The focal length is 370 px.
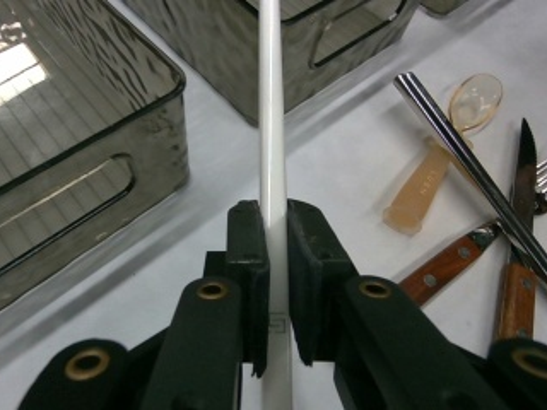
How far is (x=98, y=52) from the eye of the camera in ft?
0.690

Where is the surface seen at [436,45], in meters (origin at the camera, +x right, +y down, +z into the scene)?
(0.122, -0.121, 0.291)

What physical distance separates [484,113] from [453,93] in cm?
2.4

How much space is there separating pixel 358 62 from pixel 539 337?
0.192 m

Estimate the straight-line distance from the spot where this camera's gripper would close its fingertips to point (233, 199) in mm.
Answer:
100

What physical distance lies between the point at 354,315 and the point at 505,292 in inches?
6.67

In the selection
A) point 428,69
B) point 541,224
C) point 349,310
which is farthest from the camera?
point 428,69

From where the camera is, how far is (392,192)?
0.226 metres

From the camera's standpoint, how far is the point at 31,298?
0.170 meters

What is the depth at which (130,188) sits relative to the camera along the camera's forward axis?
0.552 ft

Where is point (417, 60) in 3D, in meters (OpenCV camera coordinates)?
(0.105, -0.106, 0.281)

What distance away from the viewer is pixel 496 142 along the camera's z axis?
253 millimetres

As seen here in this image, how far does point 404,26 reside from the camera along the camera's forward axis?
273 millimetres

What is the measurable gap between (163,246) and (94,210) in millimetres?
42

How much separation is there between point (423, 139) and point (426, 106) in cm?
2.5

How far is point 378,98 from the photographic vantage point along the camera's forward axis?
0.849 feet

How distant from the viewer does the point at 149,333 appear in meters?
0.171

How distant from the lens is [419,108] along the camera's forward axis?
229mm

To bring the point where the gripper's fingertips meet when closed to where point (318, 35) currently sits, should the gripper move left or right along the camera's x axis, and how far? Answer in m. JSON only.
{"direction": "right", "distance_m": 0.024}

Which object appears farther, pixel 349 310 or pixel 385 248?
pixel 385 248

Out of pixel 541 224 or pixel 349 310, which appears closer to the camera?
pixel 349 310

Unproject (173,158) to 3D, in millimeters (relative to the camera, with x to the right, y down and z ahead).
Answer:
(-49, -23, 177)

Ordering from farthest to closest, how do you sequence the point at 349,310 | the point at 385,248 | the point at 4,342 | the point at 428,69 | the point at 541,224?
the point at 428,69, the point at 541,224, the point at 385,248, the point at 4,342, the point at 349,310

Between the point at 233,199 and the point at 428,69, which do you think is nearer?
the point at 233,199

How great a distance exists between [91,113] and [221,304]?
0.666ft

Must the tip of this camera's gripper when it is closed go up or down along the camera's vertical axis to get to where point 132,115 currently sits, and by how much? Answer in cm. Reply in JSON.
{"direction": "up", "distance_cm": 4.1}

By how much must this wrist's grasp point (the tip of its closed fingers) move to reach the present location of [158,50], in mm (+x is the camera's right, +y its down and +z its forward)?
(-47, -72, 36)
